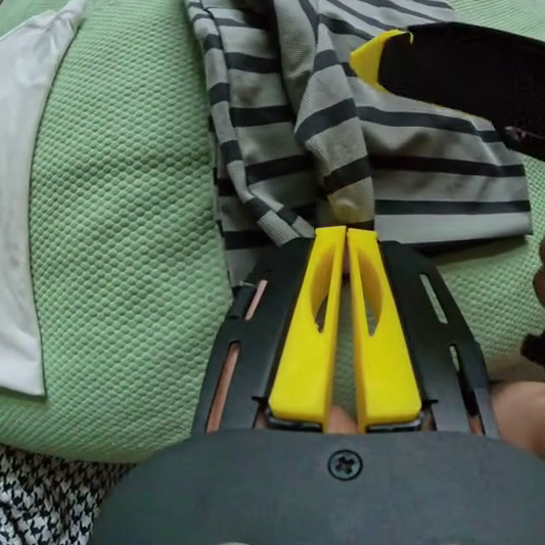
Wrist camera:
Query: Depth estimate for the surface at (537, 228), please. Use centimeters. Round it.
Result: In camera coordinates, the surface at (537, 228) has a depth of 21 centimeters.
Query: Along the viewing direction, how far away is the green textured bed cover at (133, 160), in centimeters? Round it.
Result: Measured from the camera, the green textured bed cover at (133, 160) is 20 centimeters away.
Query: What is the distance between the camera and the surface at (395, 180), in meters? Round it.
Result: The camera sees the surface at (395, 180) at a depth of 0.19 meters.
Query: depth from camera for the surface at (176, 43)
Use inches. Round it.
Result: Relative to the camera, the surface at (176, 43) sits at a depth of 8 inches.
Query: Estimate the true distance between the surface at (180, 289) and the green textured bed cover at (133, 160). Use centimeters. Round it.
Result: The vector from the surface at (180, 289) to the green textured bed cover at (133, 160) has a length of 10 centimeters.
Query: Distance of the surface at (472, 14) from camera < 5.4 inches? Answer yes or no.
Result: No.
